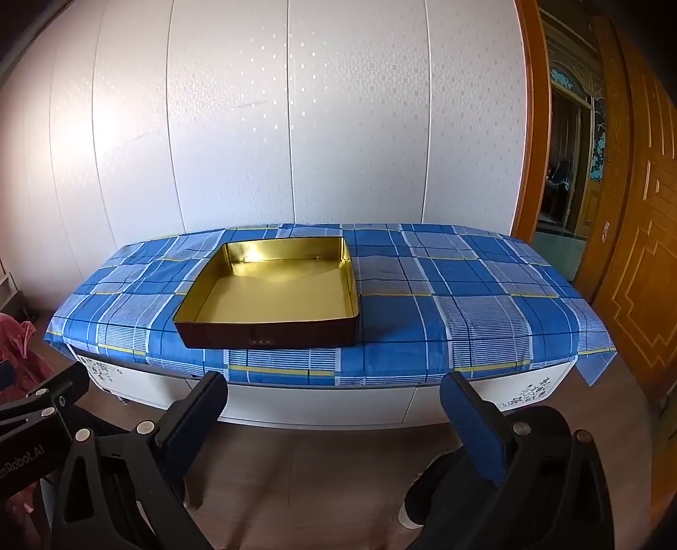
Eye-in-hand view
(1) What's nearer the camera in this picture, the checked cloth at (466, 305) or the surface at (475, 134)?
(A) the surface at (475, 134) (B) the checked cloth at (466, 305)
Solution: B
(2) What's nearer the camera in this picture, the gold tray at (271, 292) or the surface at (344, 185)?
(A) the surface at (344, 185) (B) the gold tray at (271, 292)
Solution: B
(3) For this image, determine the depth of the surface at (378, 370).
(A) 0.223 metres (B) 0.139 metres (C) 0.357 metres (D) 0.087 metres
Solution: C
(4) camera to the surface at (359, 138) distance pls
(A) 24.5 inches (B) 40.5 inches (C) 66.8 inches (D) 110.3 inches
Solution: A
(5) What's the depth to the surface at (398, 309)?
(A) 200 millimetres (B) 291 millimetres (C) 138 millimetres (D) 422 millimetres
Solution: D
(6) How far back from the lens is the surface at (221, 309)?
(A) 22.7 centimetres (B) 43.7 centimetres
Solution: B
